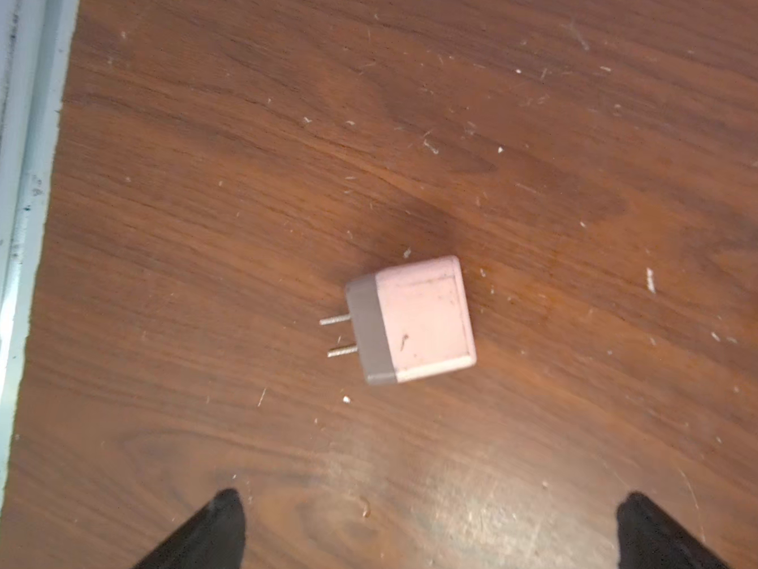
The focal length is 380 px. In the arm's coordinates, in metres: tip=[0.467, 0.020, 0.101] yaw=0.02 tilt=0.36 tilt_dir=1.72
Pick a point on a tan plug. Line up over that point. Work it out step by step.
Tan plug: at (415, 321)
Spot straight below the gripper: (434, 370)
Offset right in the picture ≈ -0.006 m
Offset up in the picture ≈ 0.028 m
Picture right, in the arm's axes = (cos(yaw), sin(yaw)) = (cos(0.02), sin(0.02)) = (1.000, 0.020)
Picture up, in the arm's axes = (-sin(yaw), cos(yaw)) = (-0.020, 1.000)
Move = offset right × picture right + offset up × picture up = -0.006 × (1.000, 0.020) + 0.028 × (-0.020, 1.000) = (-0.007, 0.028) m
New position = tip + move = (0.467, 0.020) + (-0.007, 0.028) = (0.460, 0.048) m
Distance to move = √((-0.007)² + 0.028²) = 0.029 m
Already lined up (within 0.02 m)? 0.029 ≥ 0.02, so no
